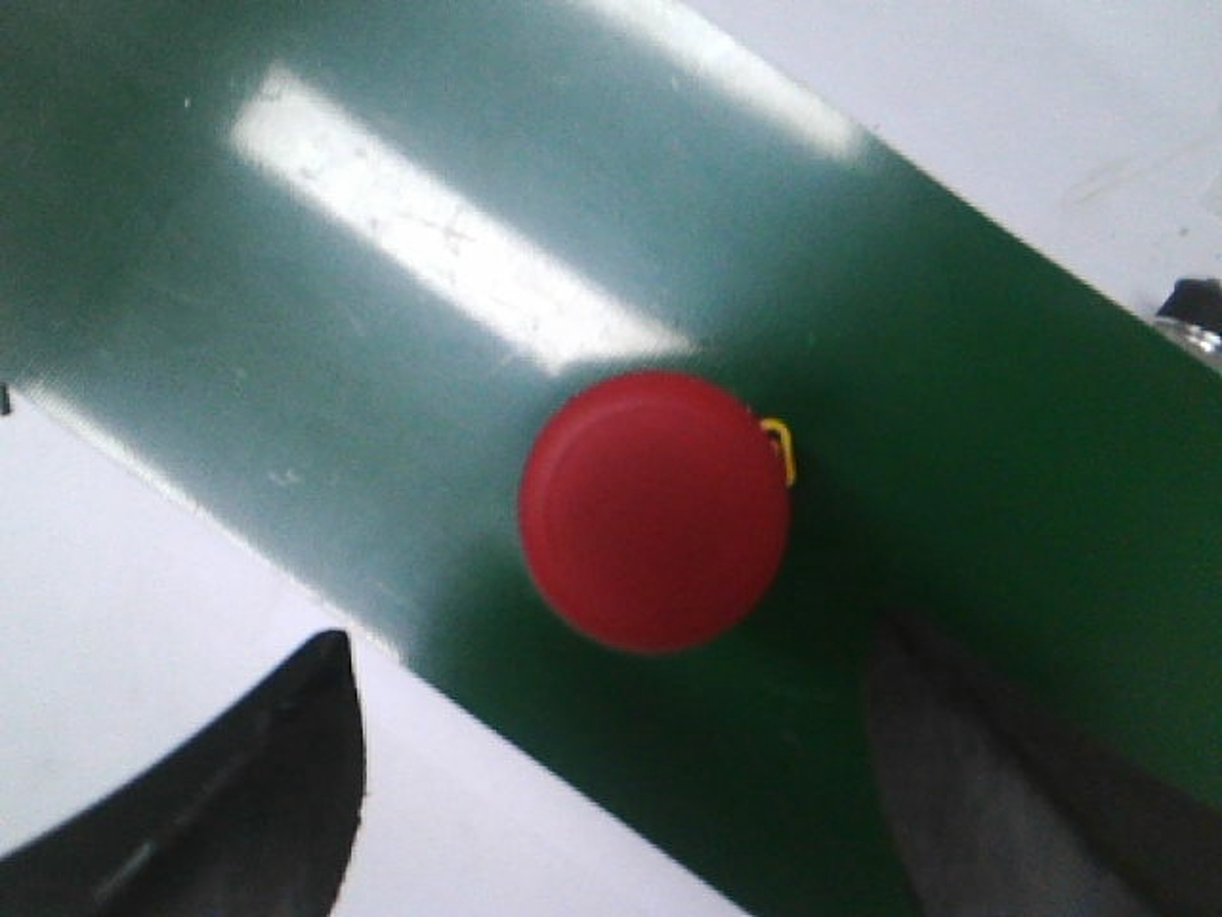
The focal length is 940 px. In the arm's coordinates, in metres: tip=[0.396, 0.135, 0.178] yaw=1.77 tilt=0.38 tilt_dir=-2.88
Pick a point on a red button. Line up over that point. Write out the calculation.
Red button: pixel (655, 497)
Spot straight below the gripper: (632, 648)
Gap right in the picture ~ 0.005 m
Gap up in the picture ~ 0.024 m
Picture right, in the arm's axes = (cos(yaw), sin(yaw)) = (cos(1.77), sin(1.77)) = (-0.198, 0.980)
Picture up, in the arm's axes = (-sin(yaw), cos(yaw)) = (-0.980, -0.198)
Move = gap right * picture right + gap up * picture up = 0.005 * (-0.198, 0.980) + 0.024 * (-0.980, -0.198) = (-0.025, 0.000) m
Goal = tip + move = (0.396, 0.135) + (-0.025, 0.000) = (0.371, 0.135) m
Length of the move = sqrt((-0.025)**2 + 0.000**2) = 0.025 m
Lined up before the move (within 0.02 m)? 0.025 >= 0.02, so no
